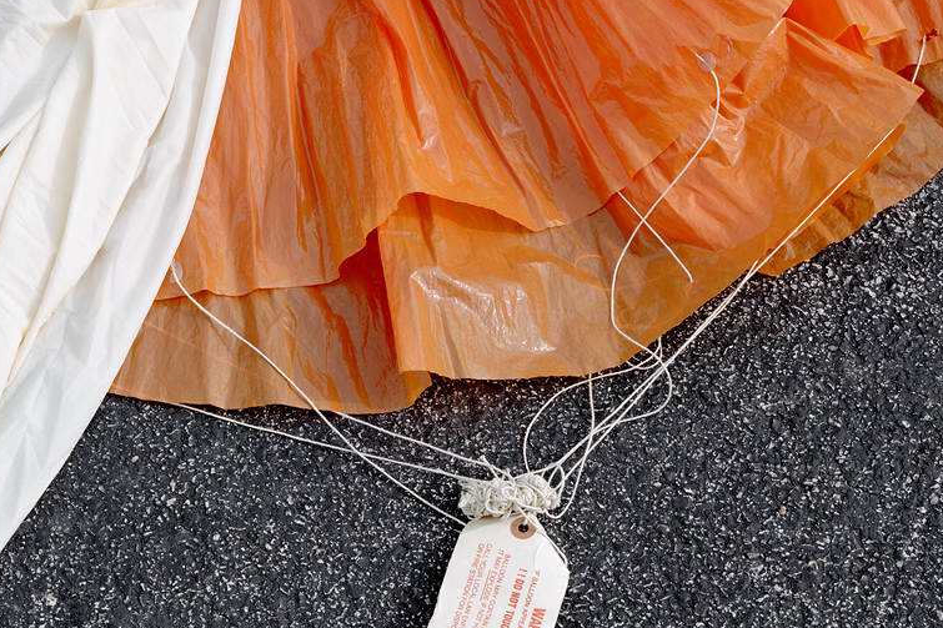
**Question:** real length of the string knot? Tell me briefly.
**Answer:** My estimate is 5.7 cm.

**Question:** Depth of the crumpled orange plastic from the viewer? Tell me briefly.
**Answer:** Approximately 98.6 cm.

